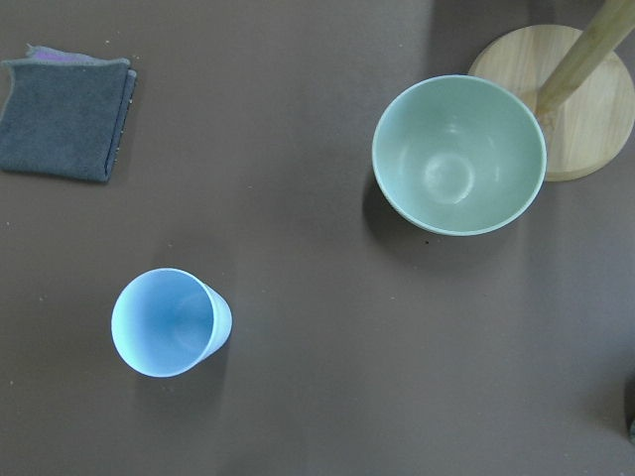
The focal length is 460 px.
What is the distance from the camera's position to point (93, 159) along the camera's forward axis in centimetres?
43.6

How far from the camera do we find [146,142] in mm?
449

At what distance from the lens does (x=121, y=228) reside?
433 mm

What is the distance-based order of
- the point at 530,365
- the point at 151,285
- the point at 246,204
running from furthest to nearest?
the point at 246,204
the point at 530,365
the point at 151,285

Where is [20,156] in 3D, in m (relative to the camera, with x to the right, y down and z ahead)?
(-0.290, -0.078, 0.444)

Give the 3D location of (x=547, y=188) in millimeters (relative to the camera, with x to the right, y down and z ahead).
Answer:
(204, -43, 409)

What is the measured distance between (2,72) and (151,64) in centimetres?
16.2

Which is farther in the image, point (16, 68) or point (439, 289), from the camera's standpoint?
point (16, 68)

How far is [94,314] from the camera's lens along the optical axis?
41.9cm

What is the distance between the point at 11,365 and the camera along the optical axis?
41.5 cm

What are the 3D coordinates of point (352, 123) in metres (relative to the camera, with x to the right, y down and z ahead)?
(0.032, -0.108, 0.436)

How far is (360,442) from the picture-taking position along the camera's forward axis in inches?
14.90

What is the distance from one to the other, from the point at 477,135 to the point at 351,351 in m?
0.219

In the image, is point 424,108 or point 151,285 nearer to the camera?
point 151,285

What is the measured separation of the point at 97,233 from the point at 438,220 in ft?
1.032

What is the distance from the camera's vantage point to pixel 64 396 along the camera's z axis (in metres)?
0.406

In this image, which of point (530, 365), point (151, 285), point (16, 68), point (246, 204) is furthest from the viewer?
point (16, 68)

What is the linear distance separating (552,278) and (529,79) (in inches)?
7.13

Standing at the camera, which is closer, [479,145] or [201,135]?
[479,145]

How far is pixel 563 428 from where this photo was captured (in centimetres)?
36.9

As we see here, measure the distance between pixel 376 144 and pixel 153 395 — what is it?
0.944ft

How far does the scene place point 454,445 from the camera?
37.2cm

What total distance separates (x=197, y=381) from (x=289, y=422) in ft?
0.286
